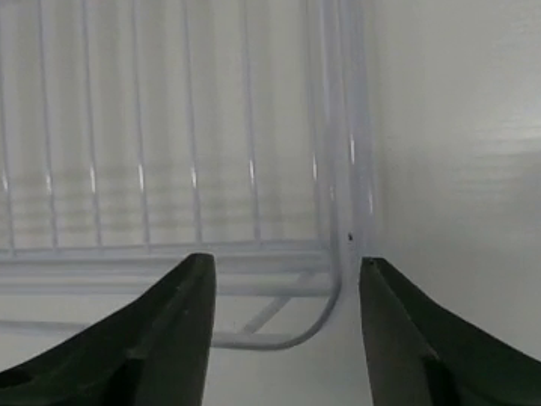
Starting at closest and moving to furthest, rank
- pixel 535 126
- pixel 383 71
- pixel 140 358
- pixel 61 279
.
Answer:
pixel 140 358 < pixel 535 126 < pixel 383 71 < pixel 61 279

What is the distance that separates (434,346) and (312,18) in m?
0.216

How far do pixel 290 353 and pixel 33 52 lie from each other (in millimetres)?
227

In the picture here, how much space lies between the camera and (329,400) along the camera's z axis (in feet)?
0.895

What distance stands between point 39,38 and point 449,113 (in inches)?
9.19

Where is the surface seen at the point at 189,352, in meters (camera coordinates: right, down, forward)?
(-0.016, 0.030, 0.120)

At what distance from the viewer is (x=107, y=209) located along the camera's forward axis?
12.83 inches

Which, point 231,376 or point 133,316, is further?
point 231,376

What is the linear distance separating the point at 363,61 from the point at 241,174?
0.080 m

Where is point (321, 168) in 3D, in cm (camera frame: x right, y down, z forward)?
(2.4, -1.6, 27.3)

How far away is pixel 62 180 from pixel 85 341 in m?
0.265

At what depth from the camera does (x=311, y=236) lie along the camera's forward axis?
0.902ft

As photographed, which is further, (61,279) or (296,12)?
(61,279)

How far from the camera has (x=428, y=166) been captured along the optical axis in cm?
25.2

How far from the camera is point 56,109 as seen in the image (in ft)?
1.116

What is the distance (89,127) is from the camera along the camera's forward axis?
1.061 feet

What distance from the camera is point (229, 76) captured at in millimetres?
293

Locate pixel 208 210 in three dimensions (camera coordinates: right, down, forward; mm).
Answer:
(-31, 4, 299)

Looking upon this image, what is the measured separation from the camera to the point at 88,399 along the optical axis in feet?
0.210

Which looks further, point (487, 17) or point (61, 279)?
point (61, 279)

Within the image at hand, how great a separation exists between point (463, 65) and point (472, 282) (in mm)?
91

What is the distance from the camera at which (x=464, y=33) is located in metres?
0.244

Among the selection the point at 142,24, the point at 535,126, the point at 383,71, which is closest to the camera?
the point at 535,126
